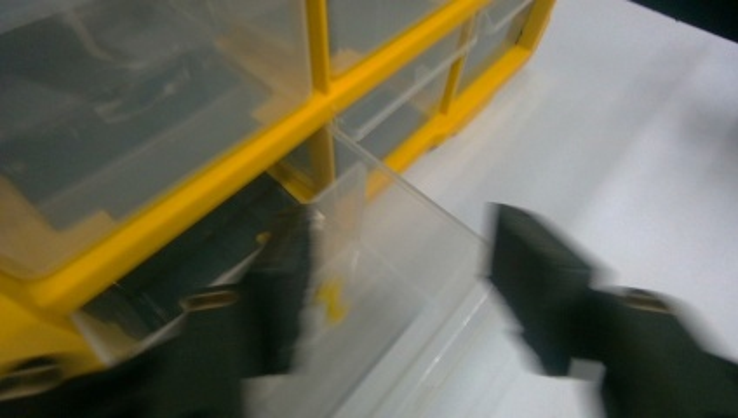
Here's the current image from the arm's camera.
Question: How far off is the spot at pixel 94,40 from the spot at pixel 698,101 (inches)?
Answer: Somewhere around 17.9 in.

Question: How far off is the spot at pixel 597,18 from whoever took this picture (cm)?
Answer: 41.4 cm, roughly.

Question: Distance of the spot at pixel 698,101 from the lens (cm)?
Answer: Maybe 34.7 cm.

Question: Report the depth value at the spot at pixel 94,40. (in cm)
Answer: Close to 8.7 cm.

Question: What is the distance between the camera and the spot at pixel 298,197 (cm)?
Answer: Maybe 24.5 cm.

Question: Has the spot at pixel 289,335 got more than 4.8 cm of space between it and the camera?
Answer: yep

